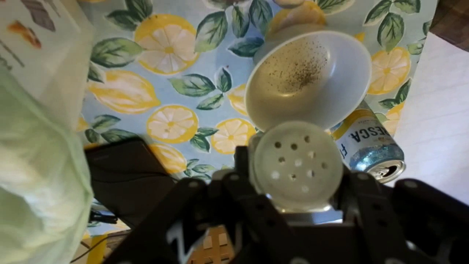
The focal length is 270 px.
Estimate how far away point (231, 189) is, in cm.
11.6
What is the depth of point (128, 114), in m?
0.38
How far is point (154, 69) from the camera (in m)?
0.33
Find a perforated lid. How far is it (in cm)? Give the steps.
Location: (297, 167)
Opposite edges: (253, 162), (342, 171)
Apparent size = sqrt((342 - 253)^2 + (171 - 162)^2) = 89 px
True size: about 4.4 cm
Depth = focal length * true size / apparent size = 270 * 4.4 / 89 = 13.3 cm
